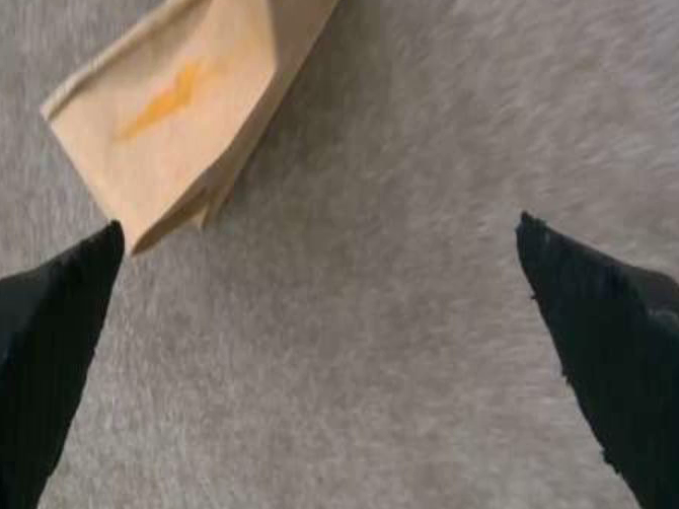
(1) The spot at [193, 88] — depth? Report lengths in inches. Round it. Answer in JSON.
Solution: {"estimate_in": 9}
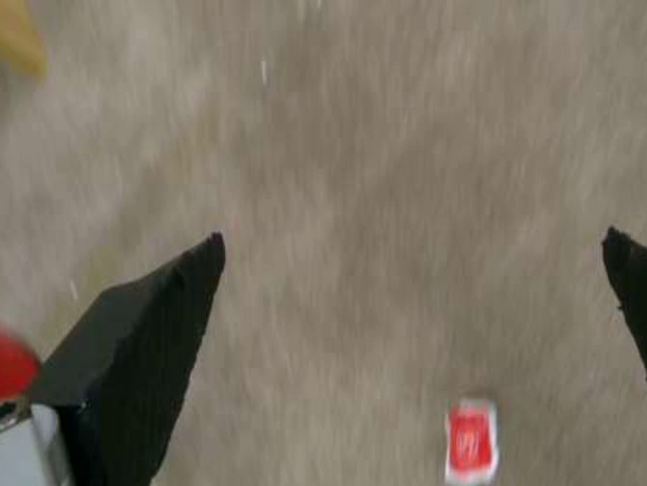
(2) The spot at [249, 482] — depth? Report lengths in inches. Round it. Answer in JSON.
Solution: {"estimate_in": 18}
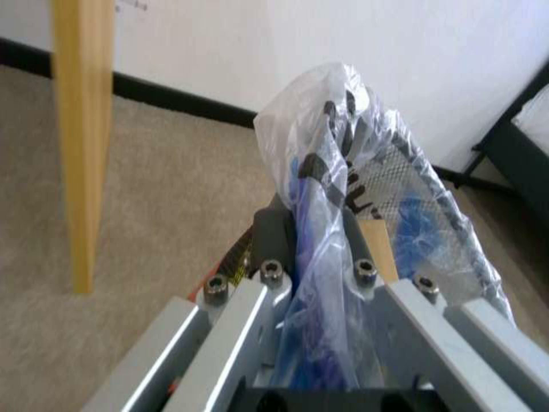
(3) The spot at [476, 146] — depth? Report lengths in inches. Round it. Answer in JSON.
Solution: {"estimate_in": 54}
